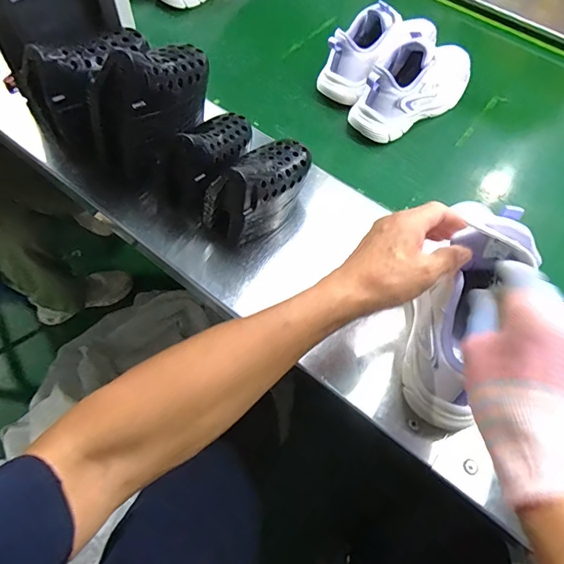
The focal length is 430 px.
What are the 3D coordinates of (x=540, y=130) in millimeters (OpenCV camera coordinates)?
(423, -249, 673)

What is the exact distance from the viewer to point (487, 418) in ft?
0.954

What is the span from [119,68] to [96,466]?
0.343 meters

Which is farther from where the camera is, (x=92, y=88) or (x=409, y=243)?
(x=92, y=88)

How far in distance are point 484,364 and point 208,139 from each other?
35.5 centimetres

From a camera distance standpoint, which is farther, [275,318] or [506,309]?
[275,318]

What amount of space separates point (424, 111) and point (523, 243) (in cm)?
34.4

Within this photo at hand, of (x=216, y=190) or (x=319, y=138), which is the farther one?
(x=319, y=138)

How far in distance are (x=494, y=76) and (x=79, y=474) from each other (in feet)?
2.734

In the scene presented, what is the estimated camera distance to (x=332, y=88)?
2.130 ft

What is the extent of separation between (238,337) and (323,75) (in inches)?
19.37

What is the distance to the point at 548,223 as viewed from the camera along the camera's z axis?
0.586 meters

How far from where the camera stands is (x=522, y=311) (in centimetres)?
29.3

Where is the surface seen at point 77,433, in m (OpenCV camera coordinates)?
(-0.132, 0.096, 0.299)

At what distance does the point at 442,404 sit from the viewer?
1.337ft

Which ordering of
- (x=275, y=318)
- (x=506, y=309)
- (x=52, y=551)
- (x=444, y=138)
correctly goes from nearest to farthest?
(x=52, y=551) < (x=506, y=309) < (x=275, y=318) < (x=444, y=138)

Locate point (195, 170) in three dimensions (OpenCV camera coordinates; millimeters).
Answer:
(-96, -126, 475)

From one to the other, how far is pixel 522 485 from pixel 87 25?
0.648 metres

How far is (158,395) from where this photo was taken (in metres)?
0.314

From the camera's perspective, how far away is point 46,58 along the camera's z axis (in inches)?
17.36

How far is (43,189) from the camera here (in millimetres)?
851

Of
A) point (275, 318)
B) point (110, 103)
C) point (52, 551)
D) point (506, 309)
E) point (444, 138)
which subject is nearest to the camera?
point (52, 551)

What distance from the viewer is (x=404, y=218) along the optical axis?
0.371m
